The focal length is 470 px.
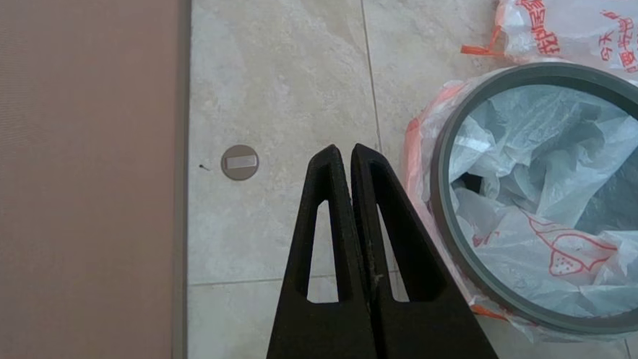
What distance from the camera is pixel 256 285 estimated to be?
0.674m

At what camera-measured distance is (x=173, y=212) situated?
65.2 centimetres

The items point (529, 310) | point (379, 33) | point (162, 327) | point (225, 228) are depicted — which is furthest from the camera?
point (379, 33)

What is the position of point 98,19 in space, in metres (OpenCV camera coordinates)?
(-0.217, -0.157, 0.454)

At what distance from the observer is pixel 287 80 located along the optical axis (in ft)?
2.546

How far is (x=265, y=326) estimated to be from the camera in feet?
2.179

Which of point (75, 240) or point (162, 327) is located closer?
point (75, 240)

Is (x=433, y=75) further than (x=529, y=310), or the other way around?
(x=433, y=75)

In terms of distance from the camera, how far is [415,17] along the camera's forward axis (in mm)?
827

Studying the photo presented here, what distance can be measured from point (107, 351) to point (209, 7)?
1.919 ft

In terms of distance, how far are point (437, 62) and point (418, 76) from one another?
44 mm

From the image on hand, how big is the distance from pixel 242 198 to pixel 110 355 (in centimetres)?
29.6

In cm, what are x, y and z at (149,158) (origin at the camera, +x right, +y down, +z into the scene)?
(-21.0, -2.6, 57.4)

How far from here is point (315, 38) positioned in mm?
804

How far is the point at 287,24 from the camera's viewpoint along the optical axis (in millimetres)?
809

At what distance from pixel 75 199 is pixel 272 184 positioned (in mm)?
338

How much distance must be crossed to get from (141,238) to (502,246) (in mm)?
395

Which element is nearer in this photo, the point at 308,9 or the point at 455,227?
the point at 455,227

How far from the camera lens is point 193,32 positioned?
31.22 inches

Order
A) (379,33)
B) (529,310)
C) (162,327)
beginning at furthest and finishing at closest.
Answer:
(379,33), (162,327), (529,310)

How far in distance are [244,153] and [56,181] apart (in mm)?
359

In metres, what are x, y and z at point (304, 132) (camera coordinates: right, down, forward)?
(-0.025, -0.075, 0.748)

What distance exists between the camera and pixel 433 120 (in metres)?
0.438
